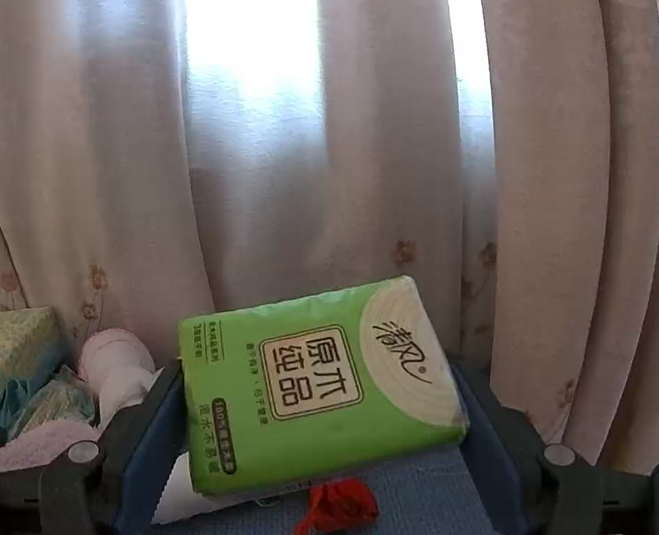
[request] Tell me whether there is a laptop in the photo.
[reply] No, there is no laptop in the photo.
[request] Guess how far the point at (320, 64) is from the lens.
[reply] The depth of the point at (320, 64) is 25.3cm.
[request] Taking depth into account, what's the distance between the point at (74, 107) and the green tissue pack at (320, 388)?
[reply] The straight-line distance between the point at (74, 107) and the green tissue pack at (320, 388) is 25.8cm.
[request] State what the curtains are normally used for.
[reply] They are normally used to cover a window, blocking light and giving privacy.
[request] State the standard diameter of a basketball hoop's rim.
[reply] A standard basketball rim is 18 inches, or about 46 cm, in diameter.
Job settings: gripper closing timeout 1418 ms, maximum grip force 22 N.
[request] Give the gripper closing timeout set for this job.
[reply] 1418 ms
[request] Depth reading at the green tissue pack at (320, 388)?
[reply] The green tissue pack at (320, 388) lies at roughly 9.8cm from the camera.
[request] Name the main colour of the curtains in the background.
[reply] The curtains are mainly a pinkish beige.
